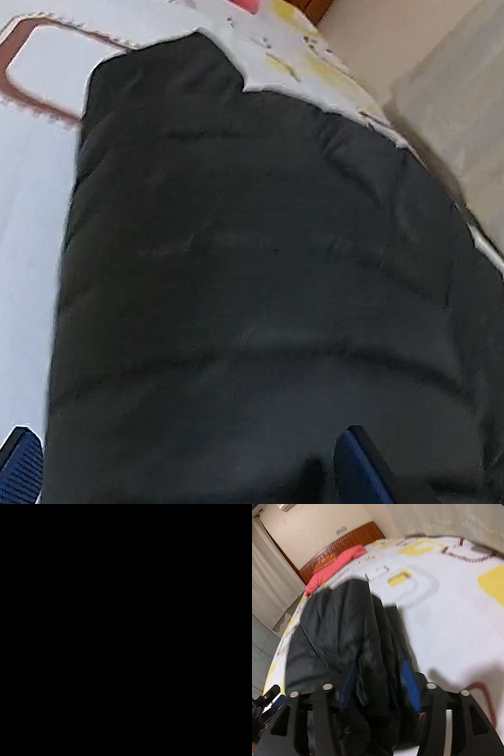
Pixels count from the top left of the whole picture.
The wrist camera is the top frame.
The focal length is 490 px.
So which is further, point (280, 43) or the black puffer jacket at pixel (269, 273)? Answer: point (280, 43)
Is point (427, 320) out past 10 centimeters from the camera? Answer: yep
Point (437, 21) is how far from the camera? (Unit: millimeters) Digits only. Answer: 1199
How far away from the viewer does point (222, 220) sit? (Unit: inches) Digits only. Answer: 7.4
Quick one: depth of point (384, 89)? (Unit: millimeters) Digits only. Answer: 1323
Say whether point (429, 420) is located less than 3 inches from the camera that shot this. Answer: nope
